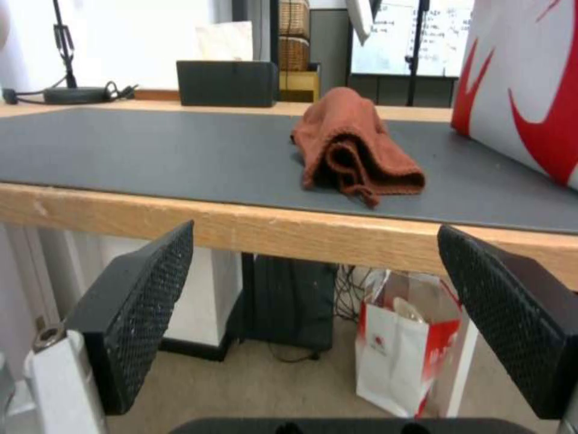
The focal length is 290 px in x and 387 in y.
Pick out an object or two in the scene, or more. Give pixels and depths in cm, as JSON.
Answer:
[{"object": "smaller bag", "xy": [407, 343], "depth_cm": 88.3}, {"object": "towel", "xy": [351, 144], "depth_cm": 20.9}]

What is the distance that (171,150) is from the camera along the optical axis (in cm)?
33.6

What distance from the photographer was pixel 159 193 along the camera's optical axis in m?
0.22

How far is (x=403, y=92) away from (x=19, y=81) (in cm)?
242.4

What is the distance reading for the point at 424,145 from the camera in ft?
1.21

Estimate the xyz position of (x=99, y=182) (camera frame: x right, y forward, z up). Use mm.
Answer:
(-160, 244, 23)

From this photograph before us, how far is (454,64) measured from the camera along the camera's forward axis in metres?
2.24

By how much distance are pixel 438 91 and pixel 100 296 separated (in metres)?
2.83

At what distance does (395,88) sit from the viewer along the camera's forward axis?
8.025 feet

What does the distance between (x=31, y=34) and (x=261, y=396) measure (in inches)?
46.58

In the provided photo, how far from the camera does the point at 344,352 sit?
3.811 feet

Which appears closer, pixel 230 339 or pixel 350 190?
pixel 350 190

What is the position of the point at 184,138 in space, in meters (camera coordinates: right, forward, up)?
(-0.139, 0.386, 0.080)

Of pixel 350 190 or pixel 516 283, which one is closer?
pixel 516 283

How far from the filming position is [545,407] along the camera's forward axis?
0.239ft

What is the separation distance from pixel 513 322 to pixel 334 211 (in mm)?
124

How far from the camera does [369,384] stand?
3.252 ft

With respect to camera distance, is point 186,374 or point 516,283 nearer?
point 516,283
